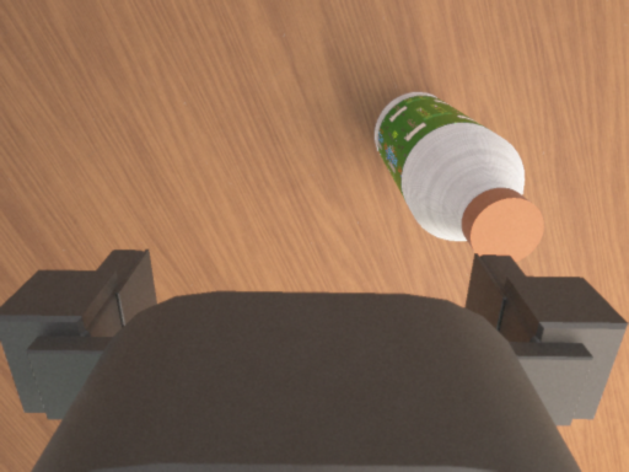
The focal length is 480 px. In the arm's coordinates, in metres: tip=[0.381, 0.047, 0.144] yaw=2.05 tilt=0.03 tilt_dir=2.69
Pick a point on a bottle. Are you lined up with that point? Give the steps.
Bottle: pixel (457, 176)
Going straight down, the gripper lands at: (306, 129)
Gap right in the image ≈ 0.068 m
Gap up in the image ≈ 0.012 m, ignoring height (the point only appears below the landing spot because of the viewpoint)
Image right, in the arm's axes = (cos(yaw), sin(yaw)) = (cos(2.05), sin(2.05)) = (-0.461, 0.887)
Image up, in the arm's axes = (-sin(yaw), cos(yaw)) = (-0.887, -0.461)
Move = gap right × image right + gap up × image up = 0.068 × (-0.461, 0.887) + 0.012 × (-0.887, -0.461) = (-0.042, 0.055) m
Target = tip + move = (0.381, 0.047) + (-0.042, 0.055) = (0.339, 0.102) m
Distance to move = √((-0.042)² + 0.055²) = 0.069 m
Lined up (within 0.02 m)? 0.069 ≥ 0.02, so no
